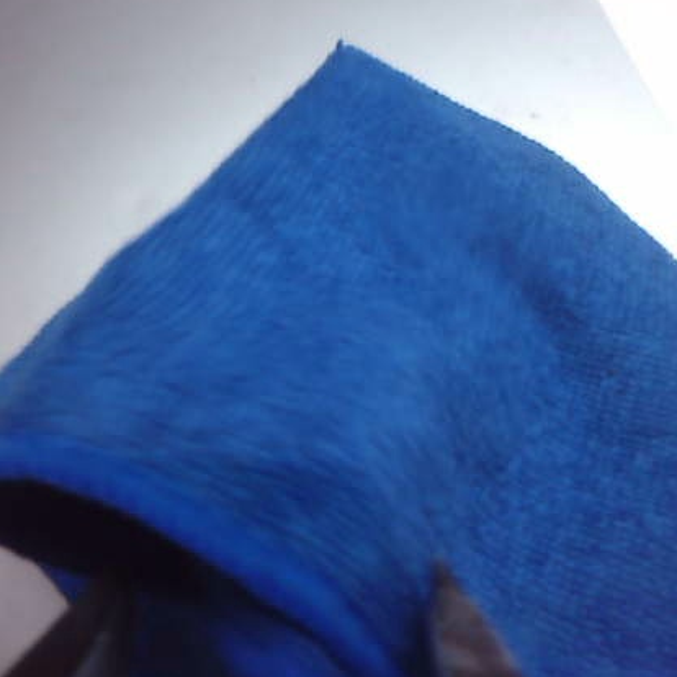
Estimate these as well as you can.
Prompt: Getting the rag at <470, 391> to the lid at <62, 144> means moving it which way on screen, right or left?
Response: Left

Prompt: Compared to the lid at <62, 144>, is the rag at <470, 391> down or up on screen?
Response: Down

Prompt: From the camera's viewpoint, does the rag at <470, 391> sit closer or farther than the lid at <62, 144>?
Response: Closer

